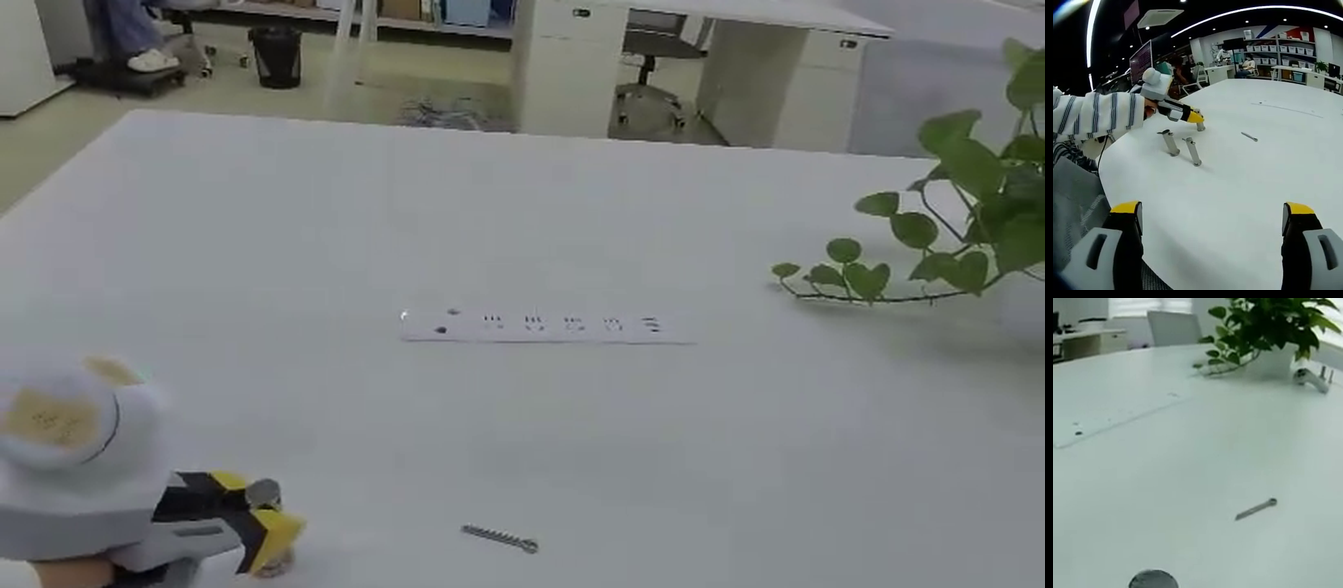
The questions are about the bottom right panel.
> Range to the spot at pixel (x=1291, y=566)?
17.4 cm
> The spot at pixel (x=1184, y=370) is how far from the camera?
71.3 cm
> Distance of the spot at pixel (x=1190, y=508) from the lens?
22.1 cm
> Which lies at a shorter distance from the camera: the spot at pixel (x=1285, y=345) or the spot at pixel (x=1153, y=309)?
The spot at pixel (x=1285, y=345)
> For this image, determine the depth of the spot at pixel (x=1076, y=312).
409.7 cm
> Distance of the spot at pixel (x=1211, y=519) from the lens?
21.0 cm
